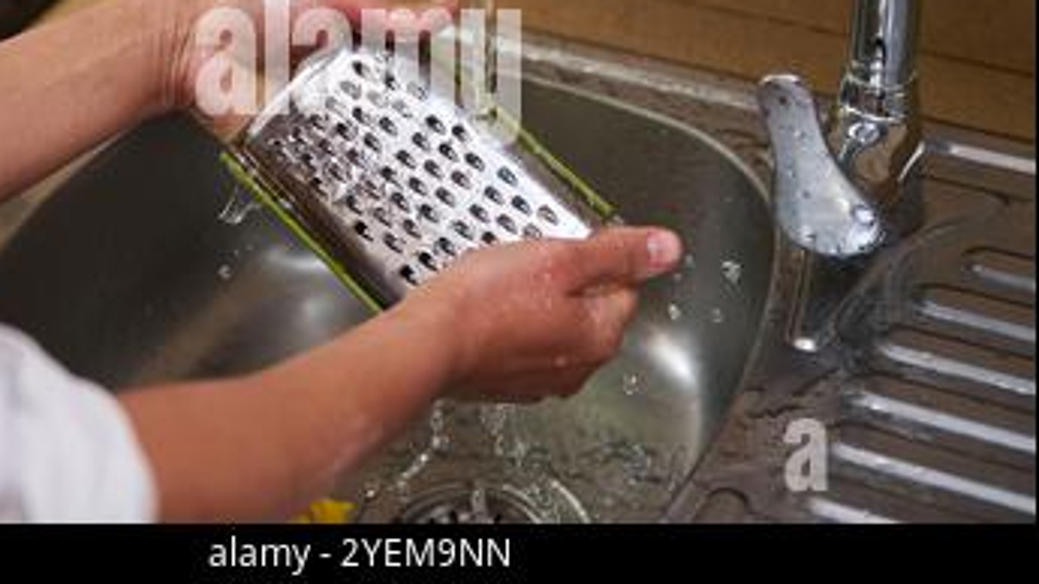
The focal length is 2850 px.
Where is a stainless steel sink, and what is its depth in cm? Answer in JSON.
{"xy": [281, 299], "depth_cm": 146.6}
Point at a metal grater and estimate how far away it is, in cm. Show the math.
Position in the image: (402, 173)
Endpoints: (242, 133), (609, 221)
Apparent size = sqrt((609 - 242)**2 + (221 - 133)**2) = 377 px
True size ~ 17.2 cm
Distance from the camera = focal length * true size / apparent size = 2850 * 17.2 / 377 = 130.0 cm
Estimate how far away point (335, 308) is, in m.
1.460
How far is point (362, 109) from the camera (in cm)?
130.4
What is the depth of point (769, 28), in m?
1.441
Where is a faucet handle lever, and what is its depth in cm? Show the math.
Position in the image: (814, 179)
Endpoints: (769, 76), (850, 254)
Apparent size = sqrt((850 - 769)**2 + (254 - 76)**2) = 196 px
True size ~ 8.8 cm
Distance from the camera = focal length * true size / apparent size = 2850 * 8.8 / 196 = 128.0 cm
